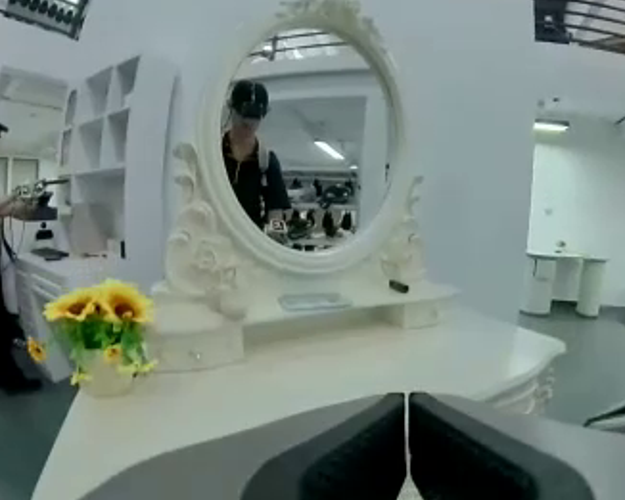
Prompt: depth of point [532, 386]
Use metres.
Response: Around 0.442m.

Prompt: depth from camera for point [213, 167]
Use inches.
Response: Around 23.5in.

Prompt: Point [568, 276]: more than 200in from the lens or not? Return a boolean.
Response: False

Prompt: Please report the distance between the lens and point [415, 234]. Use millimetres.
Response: Around 799mm.

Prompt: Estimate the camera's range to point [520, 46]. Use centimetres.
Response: Around 82.2cm.

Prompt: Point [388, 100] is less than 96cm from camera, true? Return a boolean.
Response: True

